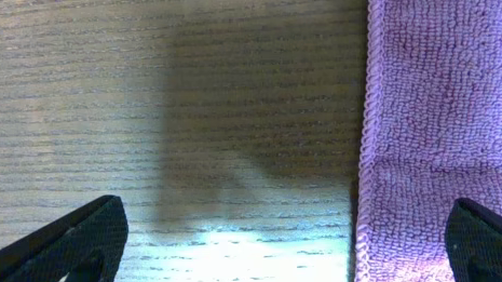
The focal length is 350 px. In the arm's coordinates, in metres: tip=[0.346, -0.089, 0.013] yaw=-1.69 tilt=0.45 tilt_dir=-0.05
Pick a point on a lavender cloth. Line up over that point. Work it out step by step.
Lavender cloth: pixel (493, 124)
Where the gripper would land: (282, 189)
Gap right in the picture ≈ 0.069 m
Gap up in the picture ≈ 0.023 m
Picture right, in the arm's axes = (cos(yaw), sin(yaw)) = (cos(-1.69), sin(-1.69)) = (-0.119, -0.993)
Picture up, in the arm's axes = (-sin(yaw), cos(yaw)) = (0.993, -0.119)
Move = gap right × picture right + gap up × picture up = 0.069 × (-0.119, -0.993) + 0.023 × (0.993, -0.119) = (0.015, -0.071) m
Goal = tip + move = (0.346, -0.089) + (0.015, -0.071) = (0.361, -0.160) m
Distance to move = √(0.015² + (-0.071)²) = 0.073 m
Lined up before the move (within 0.02 m)? 0.073 ≥ 0.02, so no
